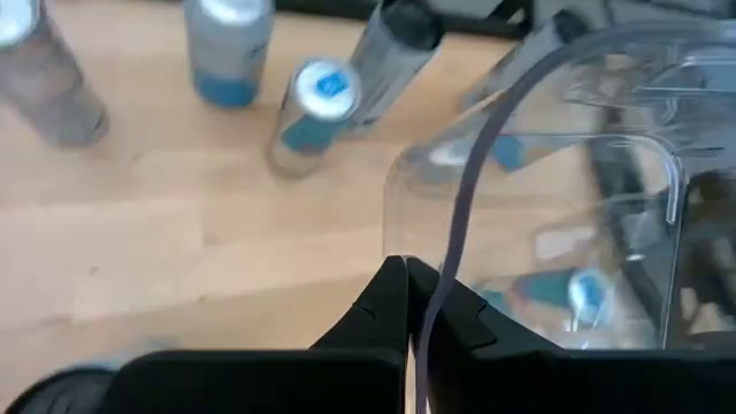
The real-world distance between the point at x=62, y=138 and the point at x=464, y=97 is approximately 16.7 inches.
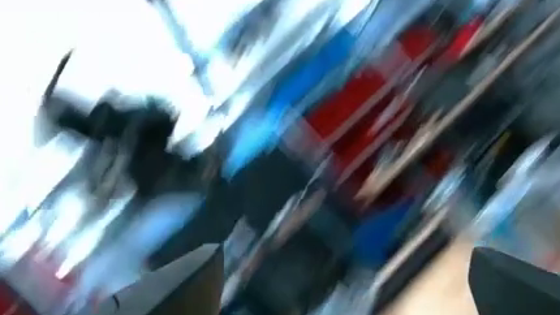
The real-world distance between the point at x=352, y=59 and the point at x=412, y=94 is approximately 22.8 inches.
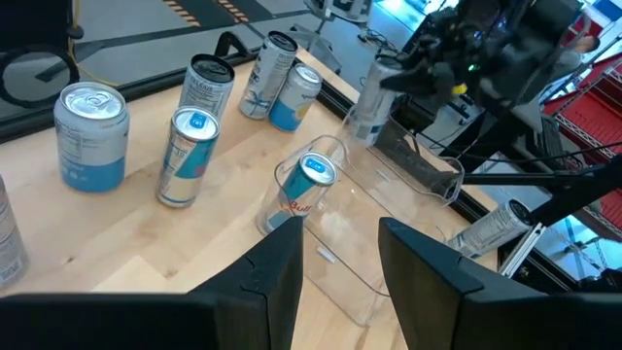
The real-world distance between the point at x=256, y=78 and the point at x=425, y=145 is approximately 16.7 inches.
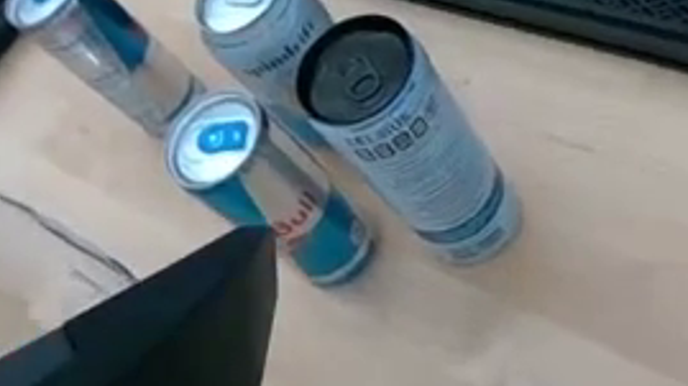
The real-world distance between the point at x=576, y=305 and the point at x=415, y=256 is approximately 3.8 inches.
